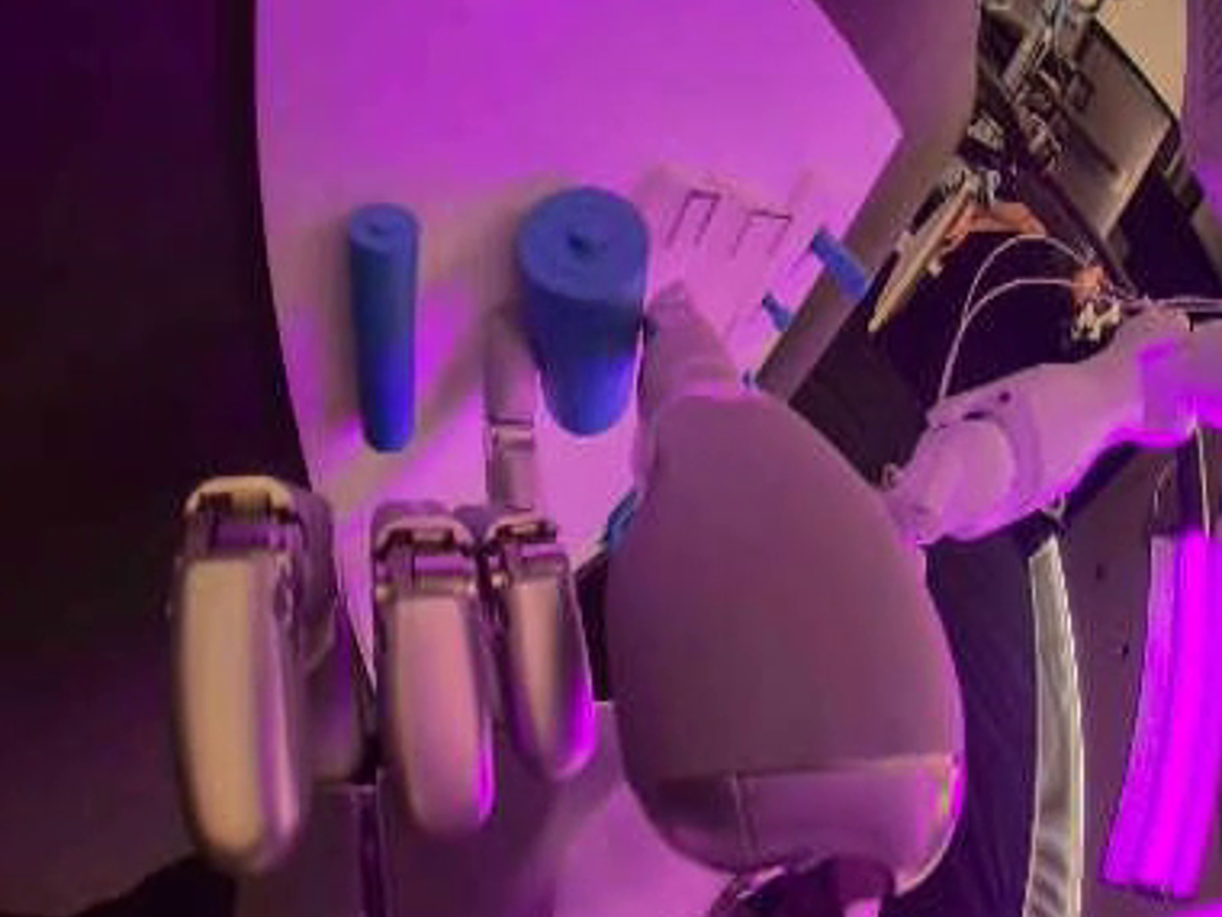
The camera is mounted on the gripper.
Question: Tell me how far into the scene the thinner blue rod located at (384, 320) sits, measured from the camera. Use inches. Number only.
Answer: 3.0

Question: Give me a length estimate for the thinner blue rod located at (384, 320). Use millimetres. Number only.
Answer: 47

